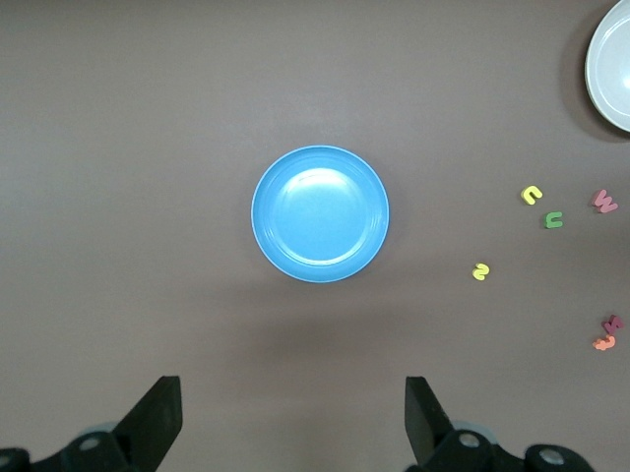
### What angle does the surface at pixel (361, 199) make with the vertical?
roughly 81°

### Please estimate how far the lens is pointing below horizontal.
roughly 83°

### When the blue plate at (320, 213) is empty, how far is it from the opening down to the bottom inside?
roughly 18 millimeters

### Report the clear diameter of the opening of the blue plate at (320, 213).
roughly 185 millimeters

